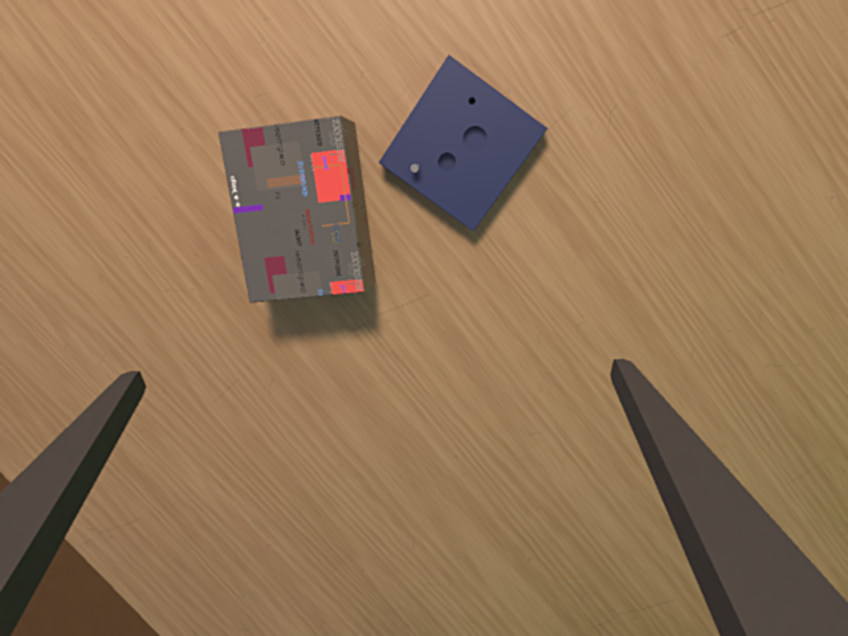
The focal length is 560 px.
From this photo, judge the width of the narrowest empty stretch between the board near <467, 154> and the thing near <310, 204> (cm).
1.4 centimetres
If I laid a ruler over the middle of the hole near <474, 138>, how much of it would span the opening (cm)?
1.5 centimetres
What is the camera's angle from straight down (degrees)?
14 deg
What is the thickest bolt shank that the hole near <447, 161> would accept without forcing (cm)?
1.1 centimetres
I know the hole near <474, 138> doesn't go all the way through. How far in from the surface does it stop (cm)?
0.4 centimetres
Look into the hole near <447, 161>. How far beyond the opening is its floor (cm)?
0.5 centimetres
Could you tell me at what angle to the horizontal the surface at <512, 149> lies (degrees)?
0 deg
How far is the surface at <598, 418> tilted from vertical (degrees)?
90 deg
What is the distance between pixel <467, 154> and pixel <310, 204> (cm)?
10.3 centimetres
